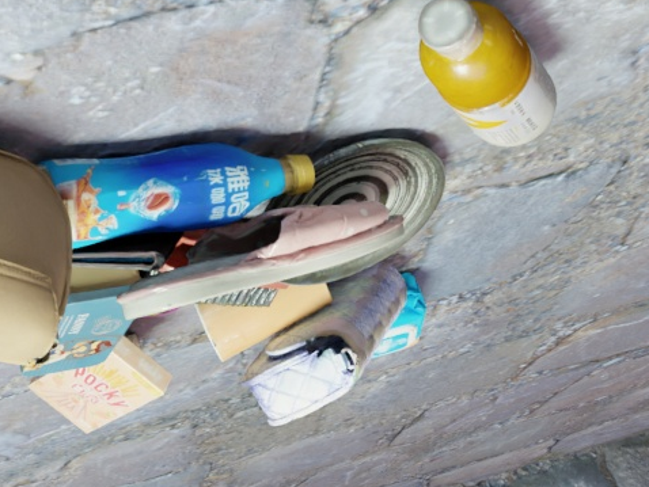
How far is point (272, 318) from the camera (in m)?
1.165
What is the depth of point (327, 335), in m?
1.204
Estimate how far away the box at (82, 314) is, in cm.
109.8
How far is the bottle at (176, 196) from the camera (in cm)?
91.9
